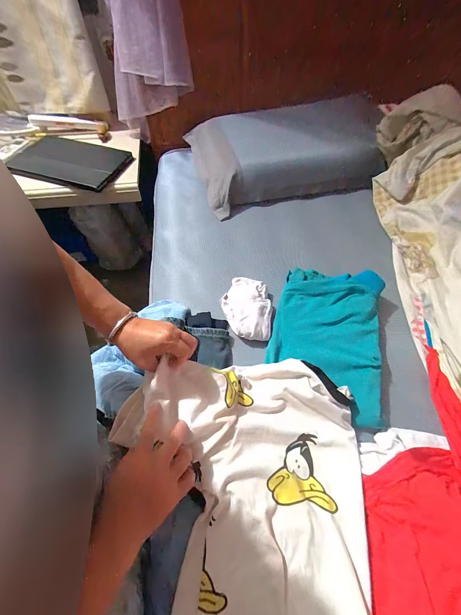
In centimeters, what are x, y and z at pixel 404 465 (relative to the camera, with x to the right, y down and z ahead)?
(25.2, 22.9, 37.3)

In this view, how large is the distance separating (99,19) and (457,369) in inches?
55.93

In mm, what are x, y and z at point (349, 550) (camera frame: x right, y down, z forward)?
(156, 318, 337)

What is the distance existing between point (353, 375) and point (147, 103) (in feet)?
3.470

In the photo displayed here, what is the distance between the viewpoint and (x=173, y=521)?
361 millimetres

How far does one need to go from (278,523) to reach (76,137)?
1.260 meters

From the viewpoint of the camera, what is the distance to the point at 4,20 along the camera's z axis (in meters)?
0.802

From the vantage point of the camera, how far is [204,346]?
1.647ft

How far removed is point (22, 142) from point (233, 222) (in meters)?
0.838

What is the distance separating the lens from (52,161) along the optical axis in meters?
0.864

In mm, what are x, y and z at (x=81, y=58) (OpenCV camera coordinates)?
(-488, -818, 845)

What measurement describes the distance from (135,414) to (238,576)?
0.243m

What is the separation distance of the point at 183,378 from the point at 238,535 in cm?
21.9

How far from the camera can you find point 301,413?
43.2cm

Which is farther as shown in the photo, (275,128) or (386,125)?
(275,128)

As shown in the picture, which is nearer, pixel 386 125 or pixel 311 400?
pixel 311 400

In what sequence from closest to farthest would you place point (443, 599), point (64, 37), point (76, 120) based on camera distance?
point (443, 599), point (64, 37), point (76, 120)

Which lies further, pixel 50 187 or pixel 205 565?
pixel 50 187

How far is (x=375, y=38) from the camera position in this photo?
0.744 m

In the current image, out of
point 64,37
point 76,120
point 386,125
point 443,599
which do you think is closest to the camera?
point 443,599

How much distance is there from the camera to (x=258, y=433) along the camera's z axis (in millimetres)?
409

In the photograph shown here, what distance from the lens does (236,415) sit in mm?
412

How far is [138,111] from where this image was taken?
91.9 centimetres
